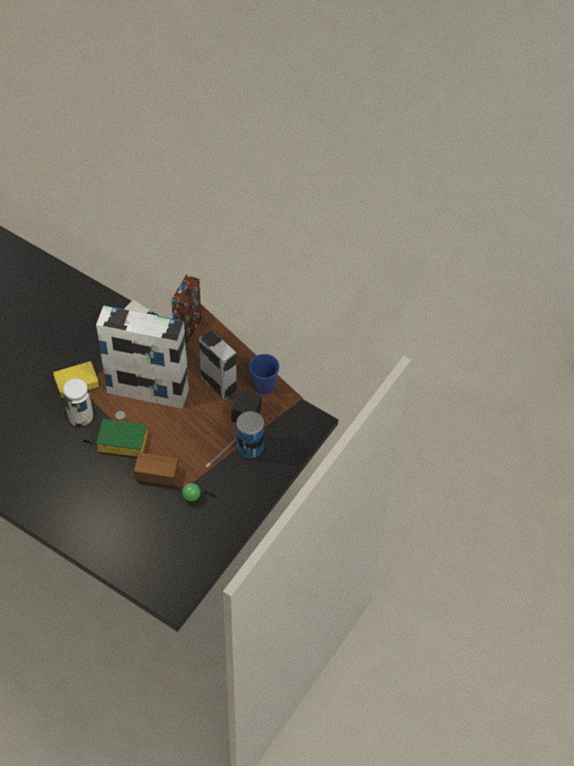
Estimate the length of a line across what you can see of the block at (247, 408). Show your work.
Real span ≈ 6.9 cm
Edge pixels: (233, 405), (259, 412)
Span in pixels = √((259 − 233)² + (412 − 405)²) = 27 px
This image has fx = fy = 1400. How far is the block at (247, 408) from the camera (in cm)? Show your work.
Distance = focal length × real span ÷ span in pixels = 1400 × 6.9 ÷ 27 = 357.8 cm
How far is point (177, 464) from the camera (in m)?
3.440
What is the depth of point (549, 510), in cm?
445.3
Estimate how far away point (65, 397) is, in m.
3.443
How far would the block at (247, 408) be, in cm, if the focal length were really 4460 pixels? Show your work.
Distance = focal length × real span ÷ span in pixels = 4460 × 6.9 ÷ 27 = 1139.8 cm
